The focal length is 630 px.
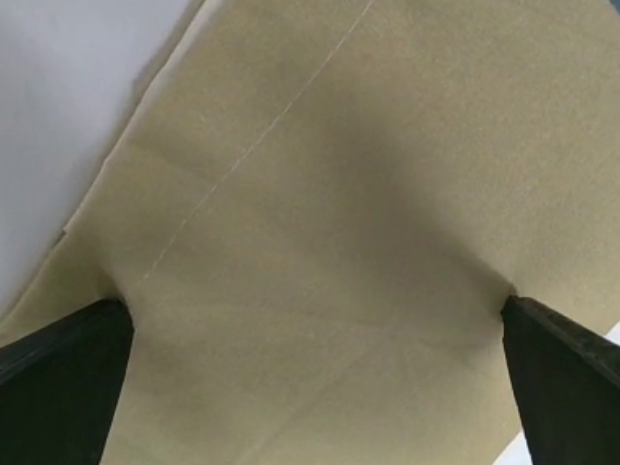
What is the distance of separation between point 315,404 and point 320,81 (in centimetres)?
8.2

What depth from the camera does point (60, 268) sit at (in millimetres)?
138

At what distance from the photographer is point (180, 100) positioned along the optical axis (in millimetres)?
124

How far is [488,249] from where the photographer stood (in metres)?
0.143

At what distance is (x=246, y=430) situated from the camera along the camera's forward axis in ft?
0.536

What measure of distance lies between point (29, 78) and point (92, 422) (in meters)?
0.068

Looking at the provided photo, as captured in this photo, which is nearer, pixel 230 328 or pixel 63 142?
pixel 63 142

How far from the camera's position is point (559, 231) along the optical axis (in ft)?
0.467

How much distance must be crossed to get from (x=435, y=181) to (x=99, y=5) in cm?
7.4

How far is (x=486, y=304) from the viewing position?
14.9 cm

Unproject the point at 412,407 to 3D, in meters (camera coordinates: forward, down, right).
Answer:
(0.162, 0.045, 0.027)

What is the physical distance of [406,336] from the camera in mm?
151

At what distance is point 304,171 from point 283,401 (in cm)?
6.2

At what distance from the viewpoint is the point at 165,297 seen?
0.143m

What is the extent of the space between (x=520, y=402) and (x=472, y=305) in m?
0.026

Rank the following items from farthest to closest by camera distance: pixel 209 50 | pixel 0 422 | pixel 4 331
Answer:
pixel 4 331 > pixel 209 50 > pixel 0 422

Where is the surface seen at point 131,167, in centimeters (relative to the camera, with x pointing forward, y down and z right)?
(12.9, -1.3, -3.6)

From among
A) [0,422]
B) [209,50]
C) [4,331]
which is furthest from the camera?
[4,331]

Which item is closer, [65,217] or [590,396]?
[590,396]

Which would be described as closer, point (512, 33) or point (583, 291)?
point (512, 33)

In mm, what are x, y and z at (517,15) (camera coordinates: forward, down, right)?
(122, -42, 40)

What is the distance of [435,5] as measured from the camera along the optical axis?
4.72 inches

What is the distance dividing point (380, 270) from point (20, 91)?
82 mm
